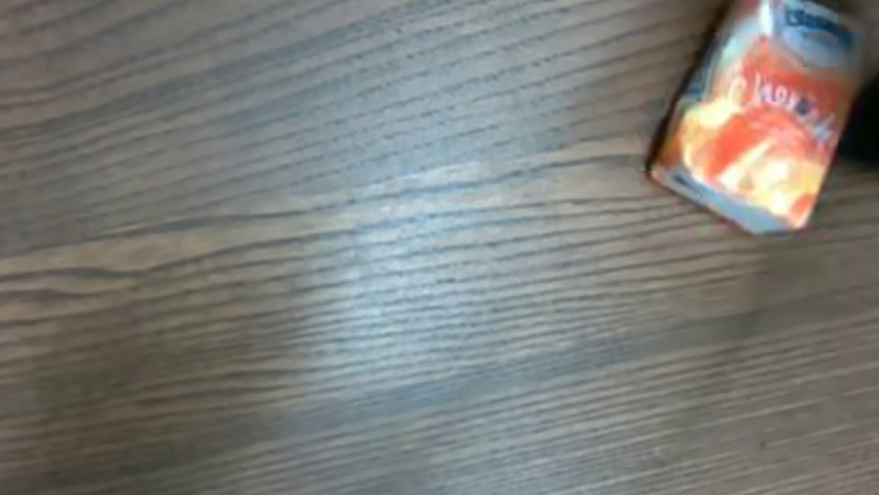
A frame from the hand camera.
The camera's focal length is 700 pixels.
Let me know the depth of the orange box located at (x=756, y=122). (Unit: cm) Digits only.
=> 24.0
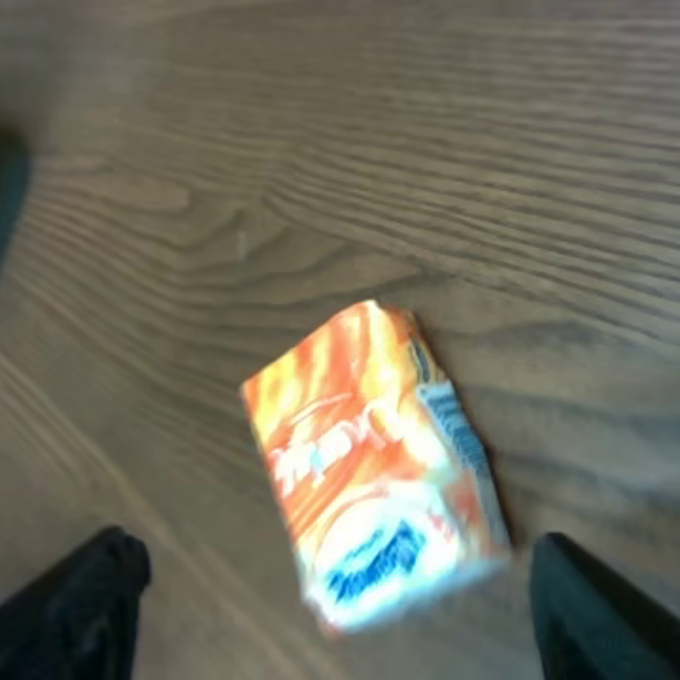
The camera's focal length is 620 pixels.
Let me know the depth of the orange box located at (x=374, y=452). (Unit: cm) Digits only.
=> 15.3
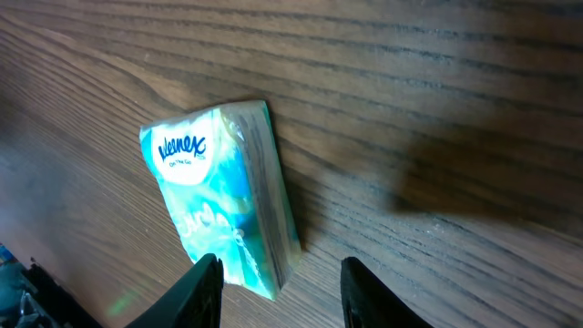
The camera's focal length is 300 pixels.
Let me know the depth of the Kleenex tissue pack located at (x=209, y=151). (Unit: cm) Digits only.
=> 9.9
